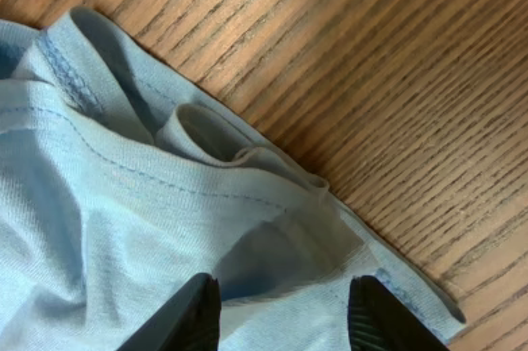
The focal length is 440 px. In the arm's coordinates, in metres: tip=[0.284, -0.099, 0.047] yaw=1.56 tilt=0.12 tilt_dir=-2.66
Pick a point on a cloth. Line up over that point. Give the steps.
Cloth: pixel (99, 188)
Going straight down, the gripper lands at: (290, 210)
Gap right in the image: about -0.059 m
Gap up in the image: about 0.006 m
Image right, in the arm's axes = (cos(yaw), sin(yaw)) = (cos(1.56), sin(1.56)) = (0.011, 1.000)
Image up, in the arm's axes = (-sin(yaw), cos(yaw)) = (-1.000, 0.011)
Move = gap right * image right + gap up * image up = -0.059 * (0.011, 1.000) + 0.006 * (-1.000, 0.011) = (-0.007, -0.059) m
New position = tip + move = (0.284, -0.099) + (-0.007, -0.059) = (0.277, -0.158) m
Distance to move = sqrt((-0.007)^2 + (-0.059)^2) = 0.059 m
Lined up before moving (within 0.02 m)? 0.059 >= 0.02, so no
